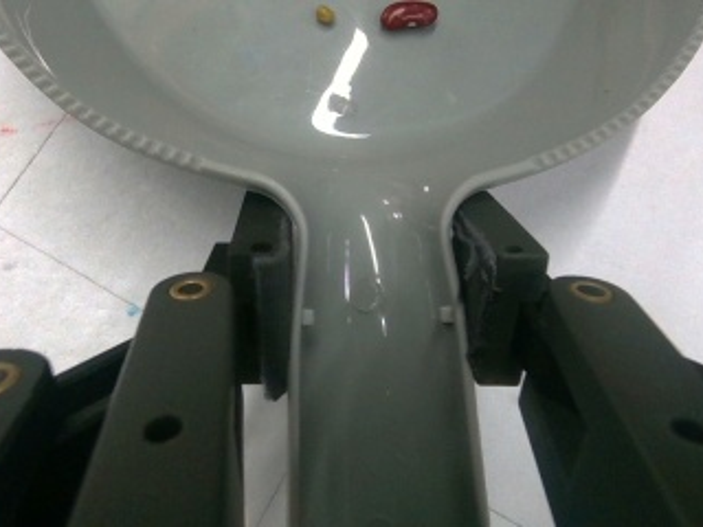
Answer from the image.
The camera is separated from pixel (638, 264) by 12 centimeters.
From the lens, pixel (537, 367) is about 7 centimeters away.
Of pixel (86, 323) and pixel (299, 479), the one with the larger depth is pixel (86, 323).
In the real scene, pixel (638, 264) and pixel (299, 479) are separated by 10 centimeters, point to point.
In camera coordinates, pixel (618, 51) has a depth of 11 centimeters.
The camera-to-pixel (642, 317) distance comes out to 7 centimeters.
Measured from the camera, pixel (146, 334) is 6 centimeters away.
